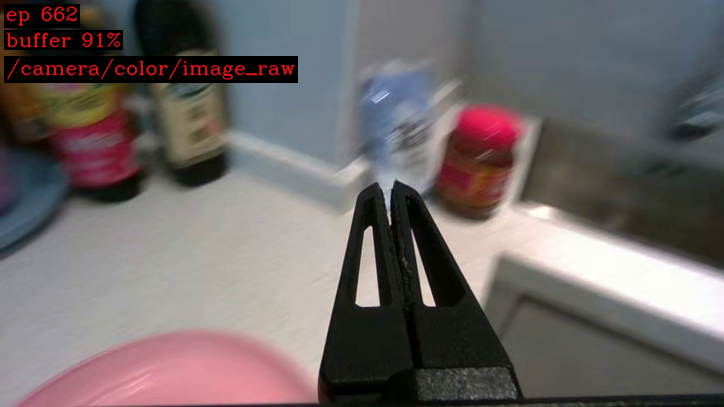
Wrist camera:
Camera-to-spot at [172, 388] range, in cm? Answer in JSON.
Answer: {"value_cm": 24.9}
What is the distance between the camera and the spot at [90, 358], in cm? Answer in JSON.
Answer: {"value_cm": 25.1}
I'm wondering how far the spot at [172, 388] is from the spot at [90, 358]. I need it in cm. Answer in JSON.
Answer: {"value_cm": 6.0}
